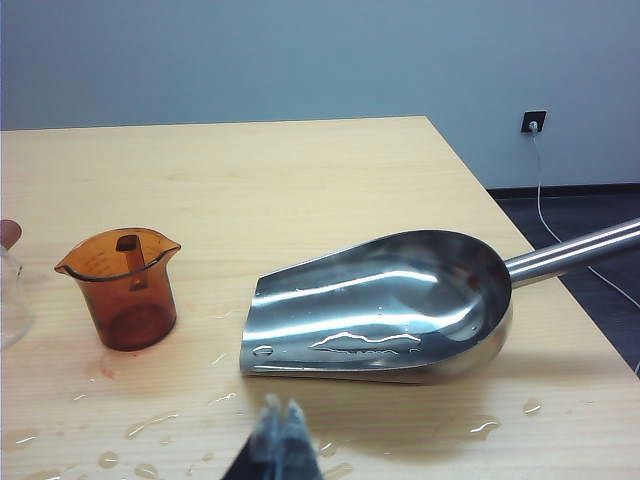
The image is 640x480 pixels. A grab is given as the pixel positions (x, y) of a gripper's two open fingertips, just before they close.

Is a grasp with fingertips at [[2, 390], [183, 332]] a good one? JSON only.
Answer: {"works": false, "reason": "misses"}

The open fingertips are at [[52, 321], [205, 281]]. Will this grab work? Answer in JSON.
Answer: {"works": true}

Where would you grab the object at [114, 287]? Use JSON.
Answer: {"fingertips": [[50, 312], [198, 268]]}

